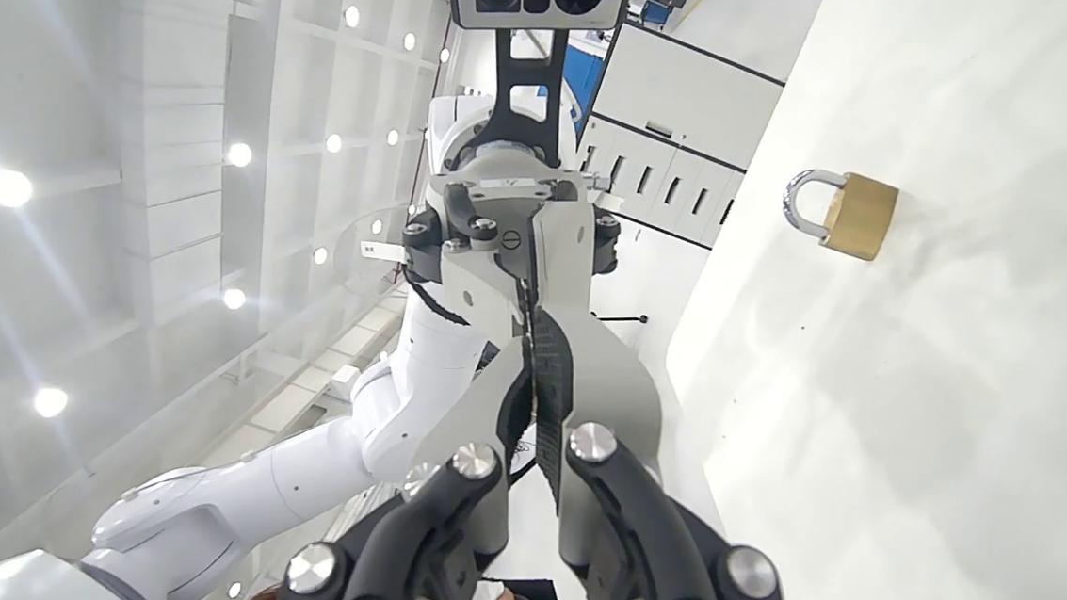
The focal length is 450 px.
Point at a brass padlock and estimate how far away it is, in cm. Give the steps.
Pixel: (861, 209)
Opposite edges: (825, 245), (849, 173)
Size in pixels = √((849 - 825)² + (245 - 173)²) = 76 px
Real size ≈ 4.4 cm
Depth = focal length · real size / size in pixels = 450 · 4.4 / 76 = 26.1 cm
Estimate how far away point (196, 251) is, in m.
3.513
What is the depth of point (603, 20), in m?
0.168
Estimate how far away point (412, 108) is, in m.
5.562
